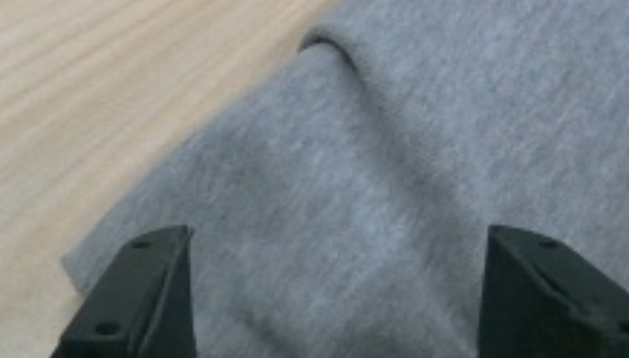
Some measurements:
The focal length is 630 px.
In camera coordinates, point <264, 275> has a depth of 103 mm.
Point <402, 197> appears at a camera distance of 114 mm.
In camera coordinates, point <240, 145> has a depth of 114 mm.
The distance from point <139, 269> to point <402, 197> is 52 mm.
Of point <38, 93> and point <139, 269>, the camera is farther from point <38, 93>.
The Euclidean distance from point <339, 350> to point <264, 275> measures 17 mm.
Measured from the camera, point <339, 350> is 99 mm away.
